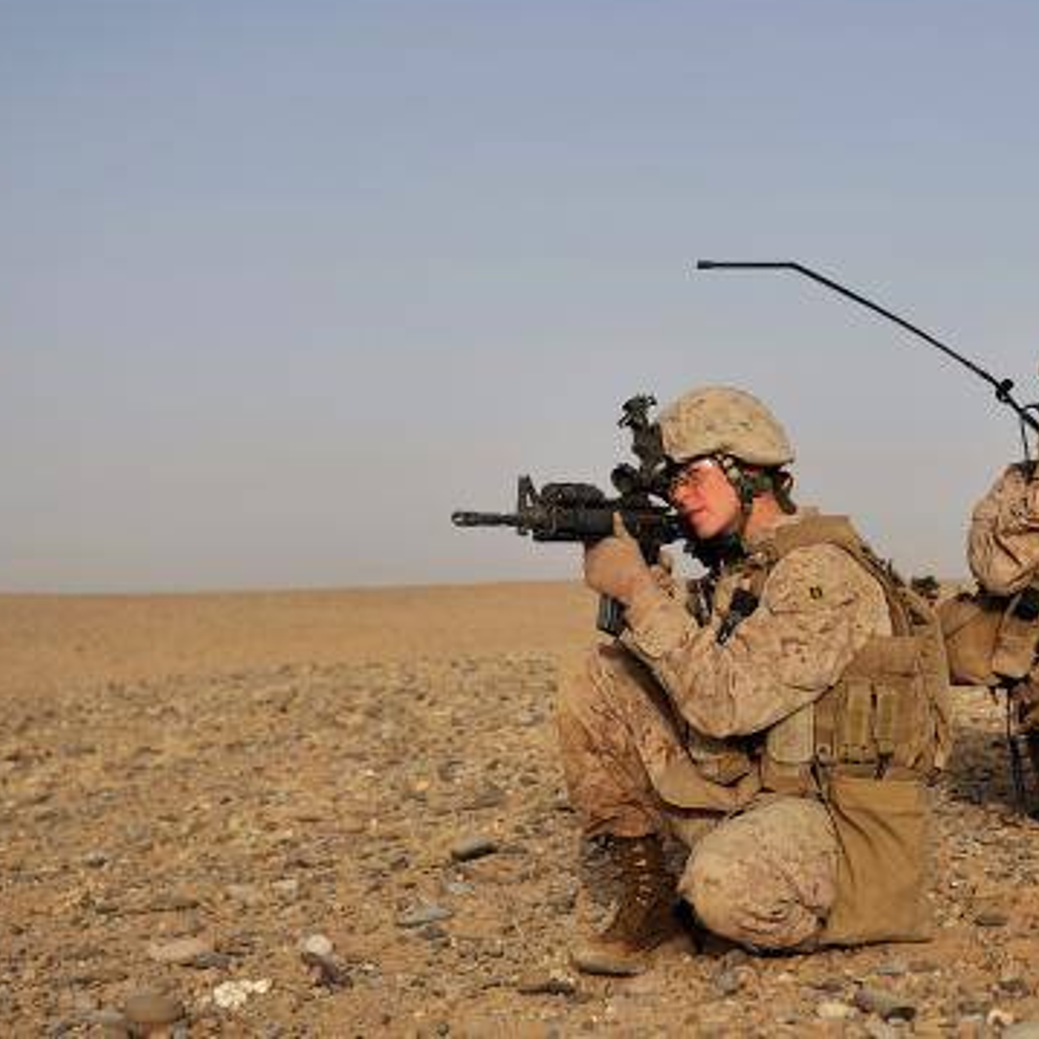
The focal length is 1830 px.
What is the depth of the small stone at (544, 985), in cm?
649.6
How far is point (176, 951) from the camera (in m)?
7.52
